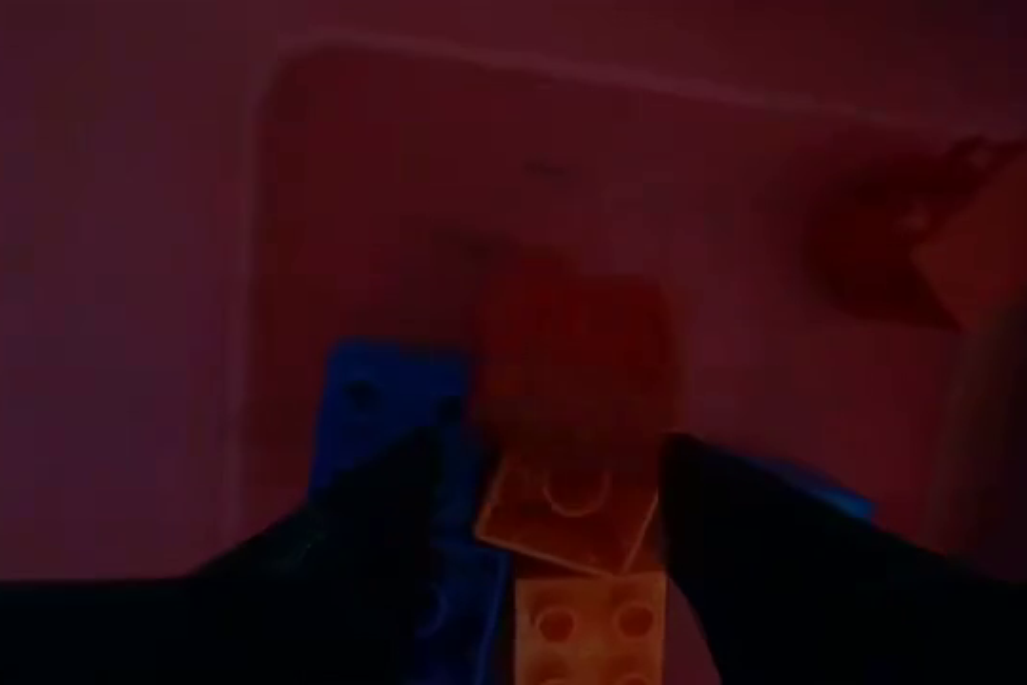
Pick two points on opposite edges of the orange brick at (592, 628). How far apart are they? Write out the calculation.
Actual span ~ 3.1 cm
Edges: (516, 628), (664, 628)
Span in the image = 664 - 516 = 148 px
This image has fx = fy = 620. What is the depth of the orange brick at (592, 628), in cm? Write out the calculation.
Depth = focal length * actual span / span in the image = 620 * 3.1 / 148 = 13.0 cm
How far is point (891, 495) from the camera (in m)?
0.150
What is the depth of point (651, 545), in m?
0.125
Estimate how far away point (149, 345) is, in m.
0.131
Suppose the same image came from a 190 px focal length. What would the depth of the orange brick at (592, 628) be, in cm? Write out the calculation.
Depth = focal length * actual span / span in the image = 190 * 3.1 / 148 = 4.0 cm
